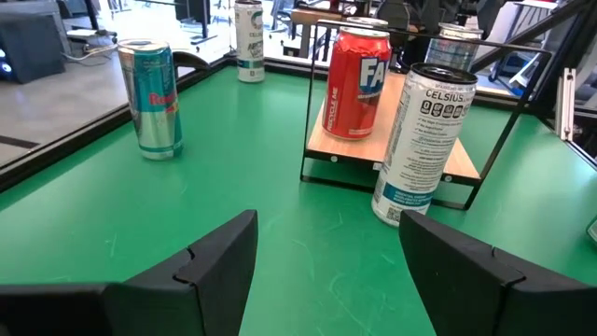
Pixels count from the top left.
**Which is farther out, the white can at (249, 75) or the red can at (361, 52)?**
the white can

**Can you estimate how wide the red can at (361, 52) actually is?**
61 millimetres

